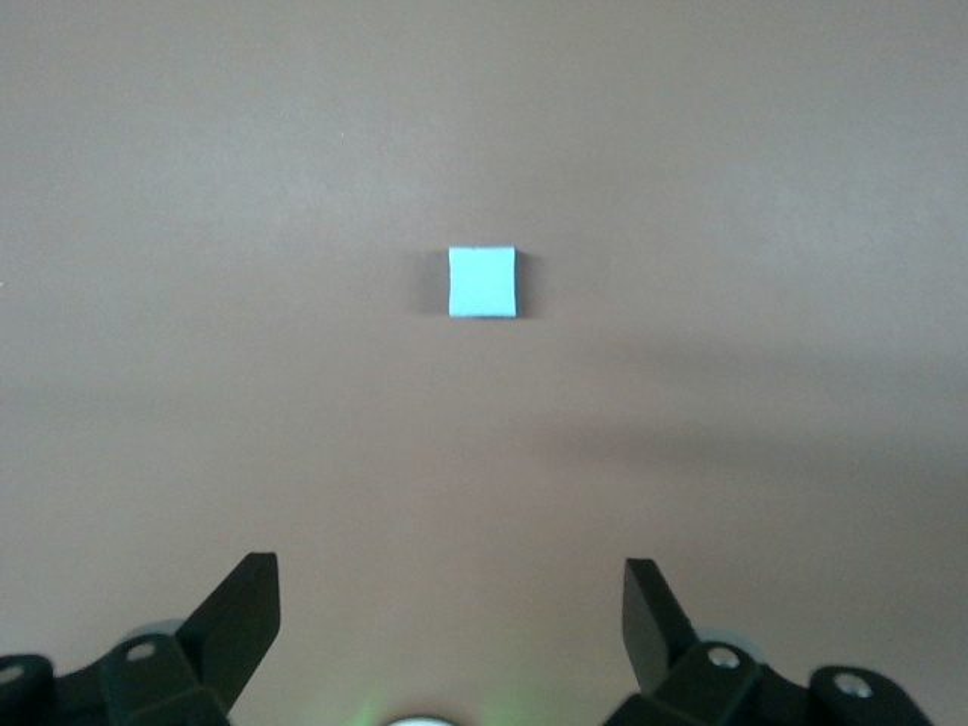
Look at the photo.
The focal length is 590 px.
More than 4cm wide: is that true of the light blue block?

yes

